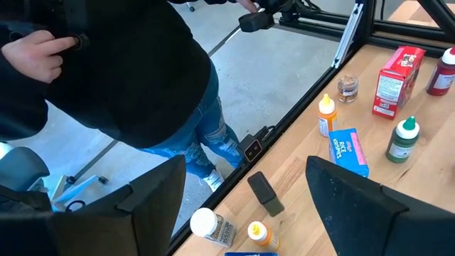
Input: To slide the red box at (399, 73) to the nearest side edge of the photo, which way should it move, left or right?
Output: Right.
Input: Moving sideways at a steady speed, the bottle at (405, 134) would exit the picture slowest by heading which way, left or right?
Output: Left.
